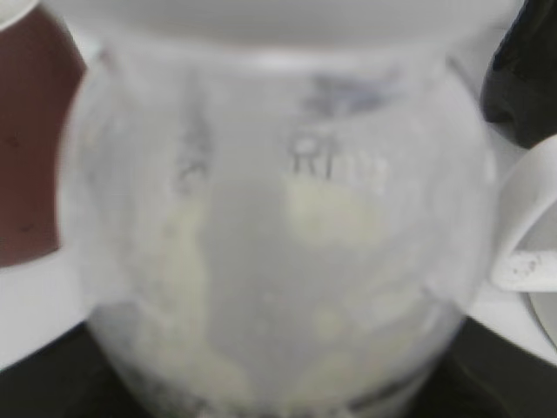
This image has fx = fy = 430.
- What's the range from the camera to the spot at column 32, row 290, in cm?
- 15.1 centimeters
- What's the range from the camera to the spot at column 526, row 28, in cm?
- 19.1 centimeters
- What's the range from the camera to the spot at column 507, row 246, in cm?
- 11.4 centimeters
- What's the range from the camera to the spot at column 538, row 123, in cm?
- 19.9 centimeters
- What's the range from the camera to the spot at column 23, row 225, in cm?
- 14.5 centimeters
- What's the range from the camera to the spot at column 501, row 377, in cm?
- 6.5 centimeters
